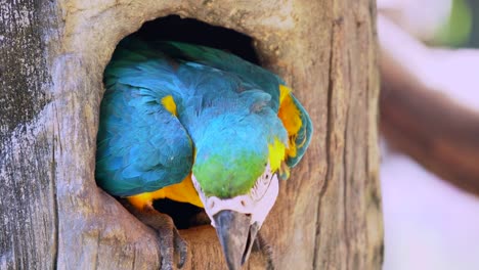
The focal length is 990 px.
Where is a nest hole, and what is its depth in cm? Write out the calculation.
Pixel: (200, 38)
Endpoints: (183, 228), (198, 21)
Apparent size = sqrt((198 - 183)^2 + (228 - 21)^2) = 208 px
Physical size: about 22.0 cm
Depth = focal length * physical size / apparent size = 990 * 22.0 / 208 = 104.7 cm
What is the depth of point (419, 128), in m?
1.177
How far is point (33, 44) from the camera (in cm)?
83.2
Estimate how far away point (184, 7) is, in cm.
90.3
